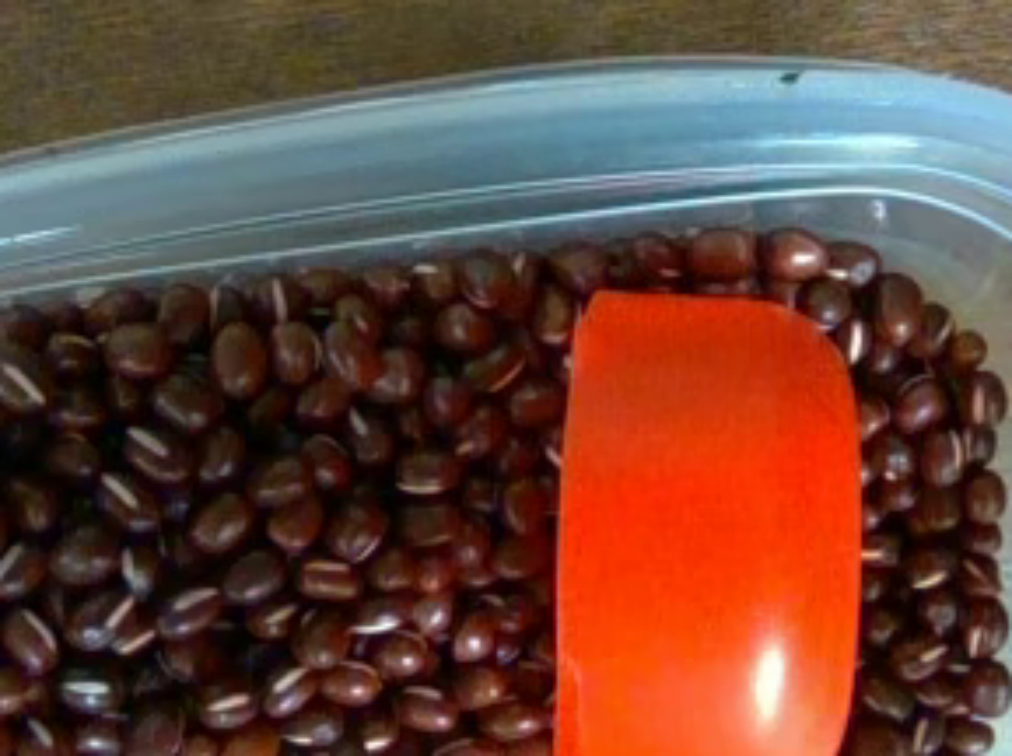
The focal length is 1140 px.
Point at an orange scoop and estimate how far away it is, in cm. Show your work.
Location: (709, 498)
Edge pixels: (557, 586), (858, 594)
Size in pixels = sqrt((858 - 557)^2 + (594 - 586)^2) = 301 px
Actual size: about 3.0 cm
Distance from the camera = focal length * actual size / size in pixels = 1140 * 3.0 / 301 = 11.4 cm
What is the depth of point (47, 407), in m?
0.114
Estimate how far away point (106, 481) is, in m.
0.116
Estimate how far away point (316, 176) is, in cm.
9.9
